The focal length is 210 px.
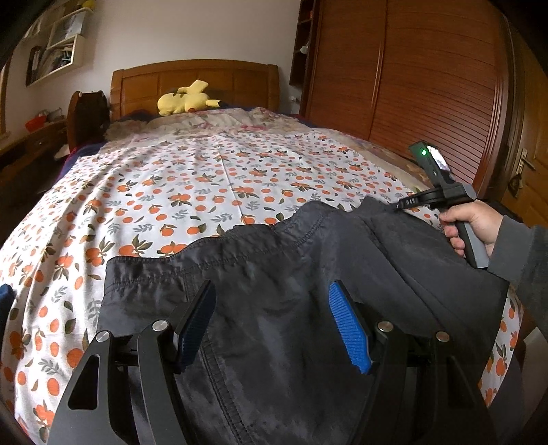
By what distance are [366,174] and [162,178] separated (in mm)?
596

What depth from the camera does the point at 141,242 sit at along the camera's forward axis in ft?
0.906

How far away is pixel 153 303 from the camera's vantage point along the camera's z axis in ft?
0.527

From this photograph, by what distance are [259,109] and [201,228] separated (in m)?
1.504

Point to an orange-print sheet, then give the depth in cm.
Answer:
(171, 177), 47.0 cm

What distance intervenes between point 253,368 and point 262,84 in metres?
2.015

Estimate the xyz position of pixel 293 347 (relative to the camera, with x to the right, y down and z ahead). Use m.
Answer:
(0.015, 0.087, 0.139)

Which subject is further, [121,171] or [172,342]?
[121,171]

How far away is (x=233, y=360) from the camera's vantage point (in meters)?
0.128

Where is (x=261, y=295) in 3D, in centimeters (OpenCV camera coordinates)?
(-1.0, 5.9, 18.6)

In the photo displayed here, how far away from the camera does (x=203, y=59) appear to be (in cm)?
128.2

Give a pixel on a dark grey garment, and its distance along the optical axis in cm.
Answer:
(274, 246), 25.0 cm

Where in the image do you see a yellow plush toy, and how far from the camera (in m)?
[185,99], 1.231 m

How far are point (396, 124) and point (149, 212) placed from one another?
1120 millimetres

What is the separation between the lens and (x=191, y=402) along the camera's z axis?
0.098m

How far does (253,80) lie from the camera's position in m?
1.516

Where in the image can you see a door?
(524,164)

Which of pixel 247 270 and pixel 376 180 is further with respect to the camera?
pixel 376 180

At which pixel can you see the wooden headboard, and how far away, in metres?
(195,75), 1.289 metres

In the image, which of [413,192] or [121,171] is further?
[413,192]

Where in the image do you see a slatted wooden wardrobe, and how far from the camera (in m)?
(411,85), 0.673 m

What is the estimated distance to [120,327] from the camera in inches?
5.11

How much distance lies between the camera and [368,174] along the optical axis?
24.14 inches
